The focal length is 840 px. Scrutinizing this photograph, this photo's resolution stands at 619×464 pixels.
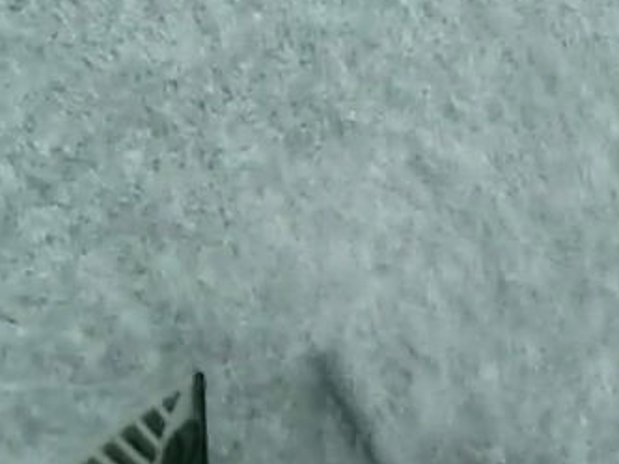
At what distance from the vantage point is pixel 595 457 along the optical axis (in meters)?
0.226

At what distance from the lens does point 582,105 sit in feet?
0.868

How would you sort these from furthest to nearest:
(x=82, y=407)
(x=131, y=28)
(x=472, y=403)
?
1. (x=472, y=403)
2. (x=131, y=28)
3. (x=82, y=407)

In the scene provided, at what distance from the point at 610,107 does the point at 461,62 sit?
0.066m

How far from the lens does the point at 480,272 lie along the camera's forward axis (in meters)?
0.219

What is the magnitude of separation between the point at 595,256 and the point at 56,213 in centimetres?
15.9

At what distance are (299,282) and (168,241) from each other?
3.2cm

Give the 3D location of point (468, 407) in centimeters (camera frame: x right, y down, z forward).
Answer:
(3.9, 4.3, 20.5)

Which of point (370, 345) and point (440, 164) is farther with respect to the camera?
point (440, 164)

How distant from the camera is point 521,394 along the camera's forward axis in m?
0.216

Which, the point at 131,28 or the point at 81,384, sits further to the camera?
the point at 131,28

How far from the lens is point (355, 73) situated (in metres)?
0.211

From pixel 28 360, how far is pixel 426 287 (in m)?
0.098

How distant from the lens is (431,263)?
21.0 cm

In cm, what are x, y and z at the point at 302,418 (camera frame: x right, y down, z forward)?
(-0.1, 4.0, 17.9)

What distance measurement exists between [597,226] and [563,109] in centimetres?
3.7

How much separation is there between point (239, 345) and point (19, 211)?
0.052 m

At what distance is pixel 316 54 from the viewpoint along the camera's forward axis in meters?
0.205

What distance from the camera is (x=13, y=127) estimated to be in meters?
0.160

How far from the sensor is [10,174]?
15.7cm

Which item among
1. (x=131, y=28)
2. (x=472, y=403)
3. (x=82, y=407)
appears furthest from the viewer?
(x=472, y=403)

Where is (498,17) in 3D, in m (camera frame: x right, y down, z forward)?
(0.056, -0.063, 0.251)
